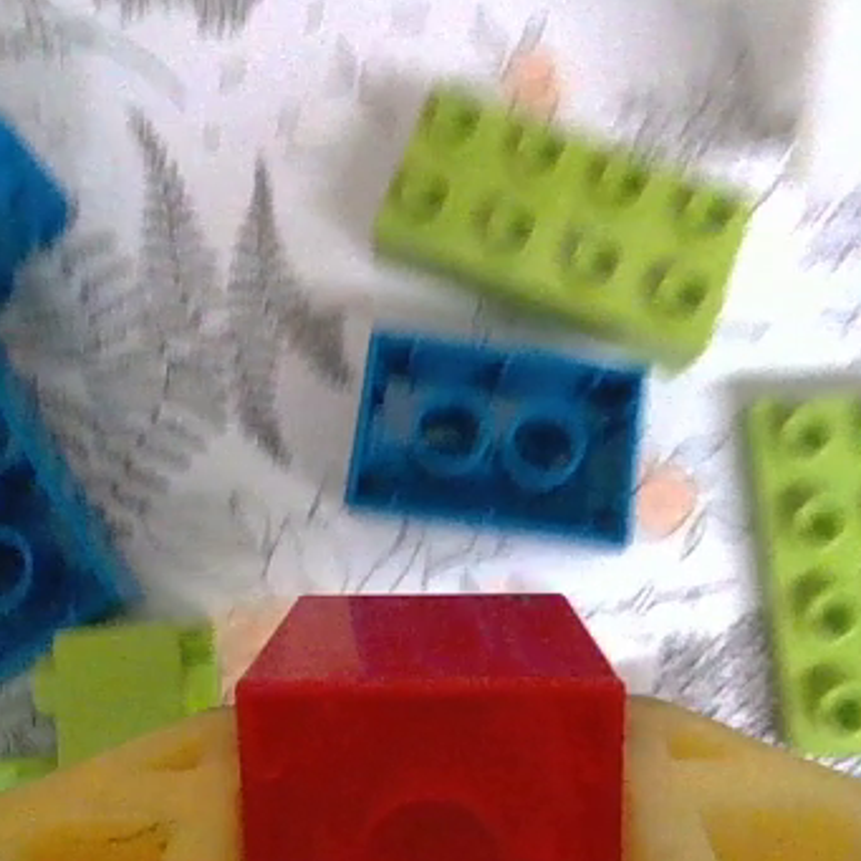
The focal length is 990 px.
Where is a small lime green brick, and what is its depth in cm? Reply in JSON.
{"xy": [114, 682], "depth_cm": 14.7}
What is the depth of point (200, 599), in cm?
18.1
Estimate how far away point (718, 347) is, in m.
0.194
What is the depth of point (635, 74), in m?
0.205
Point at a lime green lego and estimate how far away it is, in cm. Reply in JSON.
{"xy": [556, 223], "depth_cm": 17.6}
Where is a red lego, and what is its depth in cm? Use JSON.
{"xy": [427, 736], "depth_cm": 7.6}
